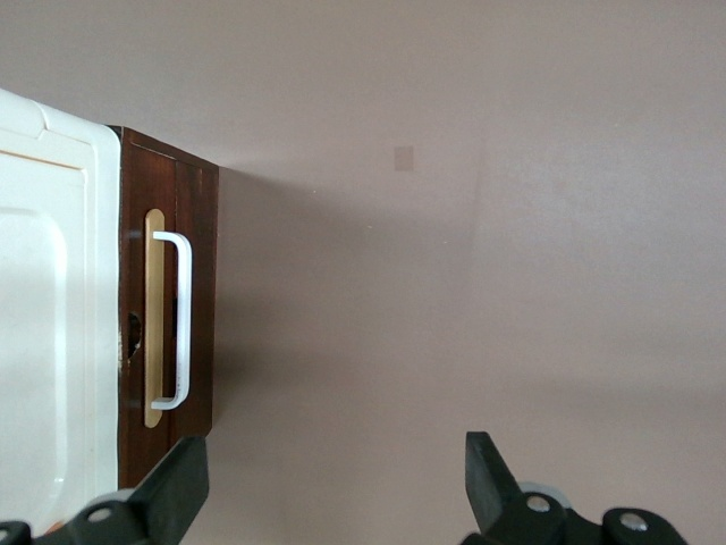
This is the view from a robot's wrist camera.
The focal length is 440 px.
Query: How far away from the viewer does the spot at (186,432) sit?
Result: Estimated at 0.501 metres.
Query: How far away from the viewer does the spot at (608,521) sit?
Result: Estimated at 0.099 metres.
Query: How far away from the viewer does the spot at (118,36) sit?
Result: Estimated at 0.531 metres.
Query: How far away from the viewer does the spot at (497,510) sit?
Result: Estimated at 0.111 metres.
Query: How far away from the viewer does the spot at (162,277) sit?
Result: Estimated at 0.414 metres.
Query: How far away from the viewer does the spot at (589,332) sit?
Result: Estimated at 0.543 metres.
